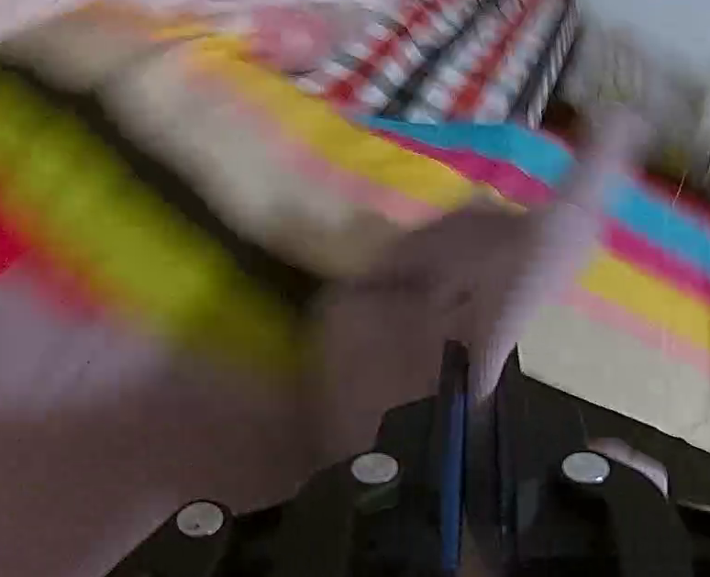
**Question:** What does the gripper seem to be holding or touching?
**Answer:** It seems to be holding a piece of soft, pale purple fabric.

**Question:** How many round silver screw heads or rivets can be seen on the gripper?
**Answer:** There are three round silver screw heads or rivets.

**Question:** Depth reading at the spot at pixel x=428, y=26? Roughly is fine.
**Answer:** About 782 millimeters.

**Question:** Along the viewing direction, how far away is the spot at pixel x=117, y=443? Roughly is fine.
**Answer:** About 184 millimeters.

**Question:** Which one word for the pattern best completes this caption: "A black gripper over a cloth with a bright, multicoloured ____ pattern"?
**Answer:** Striped

